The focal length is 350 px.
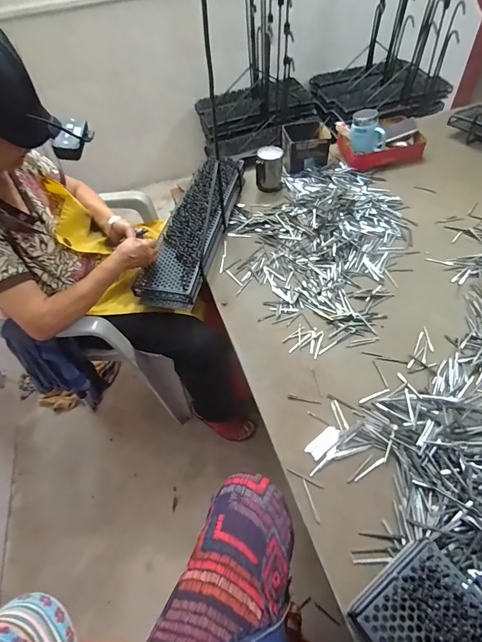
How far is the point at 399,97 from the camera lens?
1.830 metres

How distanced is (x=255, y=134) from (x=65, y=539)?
6.350ft

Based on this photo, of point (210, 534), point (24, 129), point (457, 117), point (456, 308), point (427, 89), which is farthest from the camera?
point (427, 89)

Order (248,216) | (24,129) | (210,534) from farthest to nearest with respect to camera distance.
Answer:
(248,216) → (24,129) → (210,534)

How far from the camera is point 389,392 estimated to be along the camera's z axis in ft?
2.251

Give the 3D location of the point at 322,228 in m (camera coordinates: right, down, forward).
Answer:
(0.231, -0.263, 0.977)

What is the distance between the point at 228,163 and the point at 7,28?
1.408 metres

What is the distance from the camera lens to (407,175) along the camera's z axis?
1.163m

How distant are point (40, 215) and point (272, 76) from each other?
1408 millimetres

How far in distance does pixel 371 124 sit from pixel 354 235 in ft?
1.475

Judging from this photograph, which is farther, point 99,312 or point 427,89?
point 427,89

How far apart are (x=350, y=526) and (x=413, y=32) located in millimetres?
2227

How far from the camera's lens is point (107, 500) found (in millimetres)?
1104

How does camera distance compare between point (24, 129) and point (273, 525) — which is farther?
point (24, 129)

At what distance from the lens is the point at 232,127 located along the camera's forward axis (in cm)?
186.1

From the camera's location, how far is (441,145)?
123.2 centimetres

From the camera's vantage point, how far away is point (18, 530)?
1.047m

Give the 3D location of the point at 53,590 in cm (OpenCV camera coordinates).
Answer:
(-52.2, 75.0, 96.1)

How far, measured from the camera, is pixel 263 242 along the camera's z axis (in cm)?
99.0

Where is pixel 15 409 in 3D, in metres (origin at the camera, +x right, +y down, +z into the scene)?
(-0.846, 0.333, 1.297)

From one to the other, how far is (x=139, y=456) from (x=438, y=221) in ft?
3.912

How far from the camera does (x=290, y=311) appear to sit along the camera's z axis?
0.833m

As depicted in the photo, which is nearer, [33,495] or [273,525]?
[273,525]
